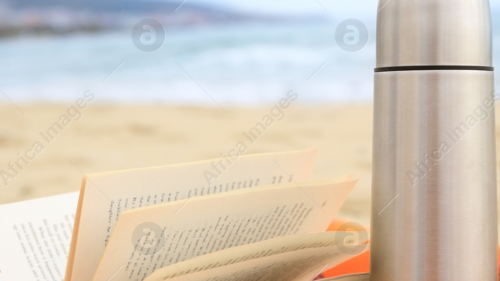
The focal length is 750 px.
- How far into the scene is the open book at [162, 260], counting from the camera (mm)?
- 448 mm
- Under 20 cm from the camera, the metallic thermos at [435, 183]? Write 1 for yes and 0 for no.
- 0
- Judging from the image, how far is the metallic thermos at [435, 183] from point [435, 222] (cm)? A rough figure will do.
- 2 cm
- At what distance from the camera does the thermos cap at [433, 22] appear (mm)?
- 420 mm
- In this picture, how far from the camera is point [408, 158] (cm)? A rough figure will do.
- 43 cm
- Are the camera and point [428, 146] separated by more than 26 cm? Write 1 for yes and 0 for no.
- 1
